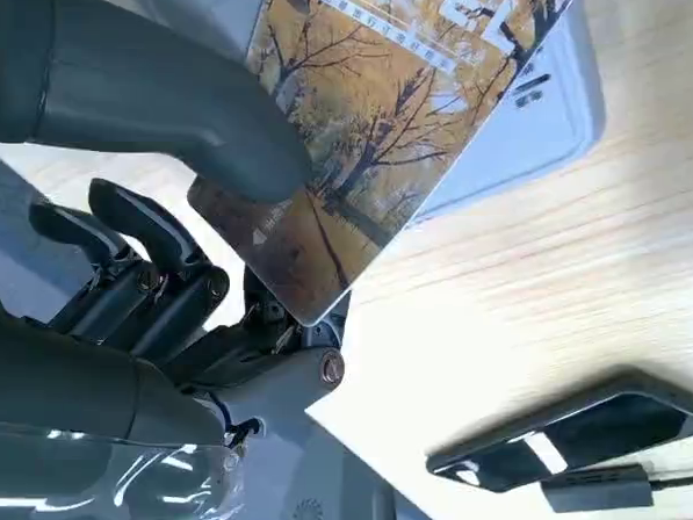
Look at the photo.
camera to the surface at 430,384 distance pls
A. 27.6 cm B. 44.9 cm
A
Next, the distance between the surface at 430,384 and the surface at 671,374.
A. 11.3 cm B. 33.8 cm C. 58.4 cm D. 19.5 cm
A
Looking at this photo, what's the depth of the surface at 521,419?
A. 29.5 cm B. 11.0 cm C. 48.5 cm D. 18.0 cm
A
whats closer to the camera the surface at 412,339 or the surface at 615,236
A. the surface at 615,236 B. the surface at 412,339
A
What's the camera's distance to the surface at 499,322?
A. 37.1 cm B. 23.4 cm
B
